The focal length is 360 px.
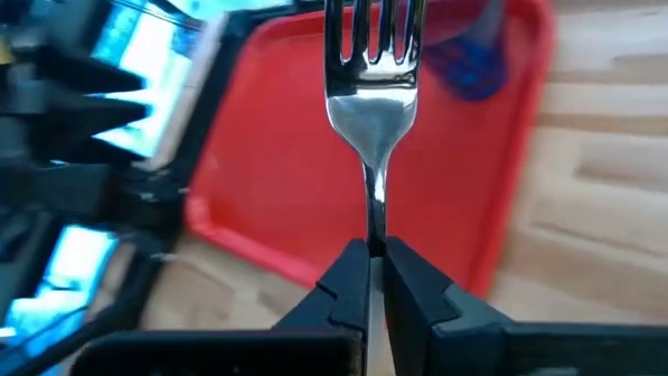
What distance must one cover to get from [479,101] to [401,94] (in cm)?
29.9

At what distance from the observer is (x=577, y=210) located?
288 mm

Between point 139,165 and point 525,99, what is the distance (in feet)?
2.037

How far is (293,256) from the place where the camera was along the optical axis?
0.440 meters

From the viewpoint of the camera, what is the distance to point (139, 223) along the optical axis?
543 mm

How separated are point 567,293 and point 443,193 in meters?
0.134

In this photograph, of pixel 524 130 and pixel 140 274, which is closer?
pixel 524 130

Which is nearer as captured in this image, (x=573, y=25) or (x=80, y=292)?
(x=573, y=25)

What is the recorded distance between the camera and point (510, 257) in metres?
0.306

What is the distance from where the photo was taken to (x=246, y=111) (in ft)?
1.908

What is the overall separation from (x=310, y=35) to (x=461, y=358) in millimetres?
562

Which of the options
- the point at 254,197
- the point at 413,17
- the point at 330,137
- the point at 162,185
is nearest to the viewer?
the point at 413,17

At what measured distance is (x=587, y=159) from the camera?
0.295m

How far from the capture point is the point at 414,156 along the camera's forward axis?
38.7 centimetres

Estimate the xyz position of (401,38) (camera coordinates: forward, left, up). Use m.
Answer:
(0.098, -0.018, 0.041)

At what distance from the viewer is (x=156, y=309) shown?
569mm

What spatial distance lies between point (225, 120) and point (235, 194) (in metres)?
0.130

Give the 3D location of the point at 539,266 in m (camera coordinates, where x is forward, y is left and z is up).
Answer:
(0.292, -0.169, -0.065)

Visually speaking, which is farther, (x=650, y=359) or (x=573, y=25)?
(x=573, y=25)

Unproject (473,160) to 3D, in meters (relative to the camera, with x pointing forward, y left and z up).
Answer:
(0.349, -0.136, 0.026)

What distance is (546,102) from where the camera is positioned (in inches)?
12.88

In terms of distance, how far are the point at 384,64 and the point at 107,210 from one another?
1.691ft

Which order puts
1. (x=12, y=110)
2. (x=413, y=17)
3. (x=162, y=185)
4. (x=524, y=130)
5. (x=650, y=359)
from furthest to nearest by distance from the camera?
1. (x=162, y=185)
2. (x=524, y=130)
3. (x=12, y=110)
4. (x=413, y=17)
5. (x=650, y=359)
